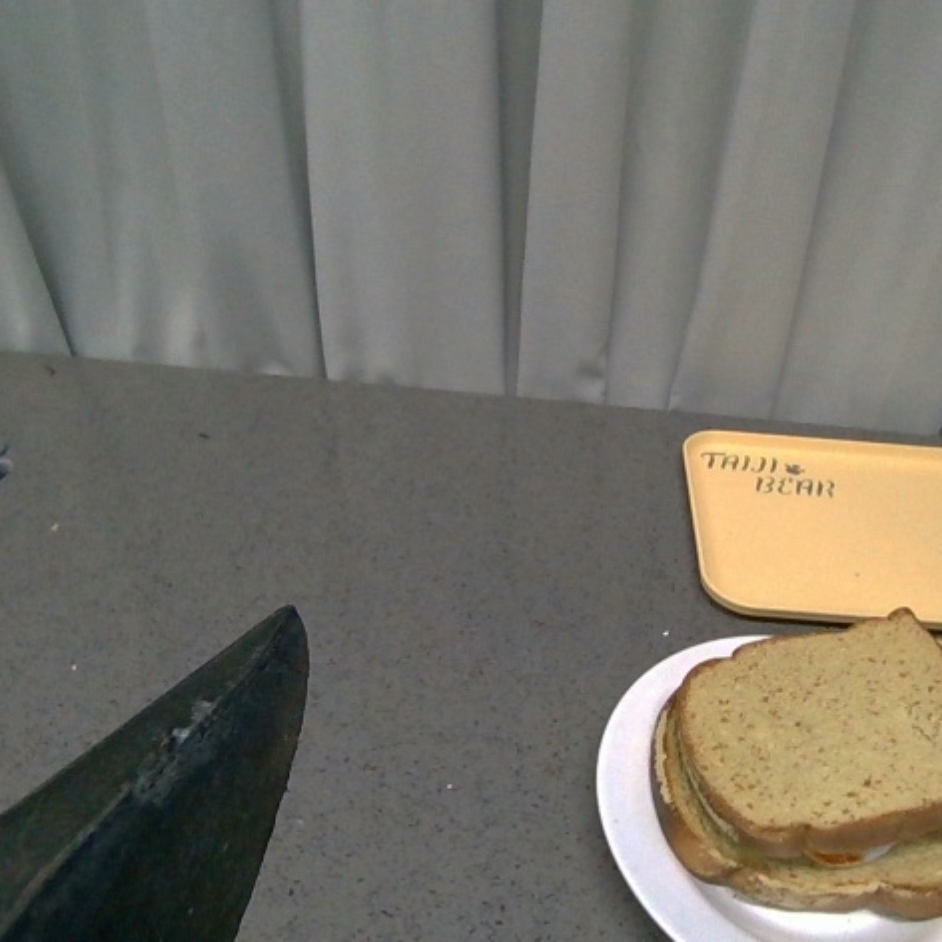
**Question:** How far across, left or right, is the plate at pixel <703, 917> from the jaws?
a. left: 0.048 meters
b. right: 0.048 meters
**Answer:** b

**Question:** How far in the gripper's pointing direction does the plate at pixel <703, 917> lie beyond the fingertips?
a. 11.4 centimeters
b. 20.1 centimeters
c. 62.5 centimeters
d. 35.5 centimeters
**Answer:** a

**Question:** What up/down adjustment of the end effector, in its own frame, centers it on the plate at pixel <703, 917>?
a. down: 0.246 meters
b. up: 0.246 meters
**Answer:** a

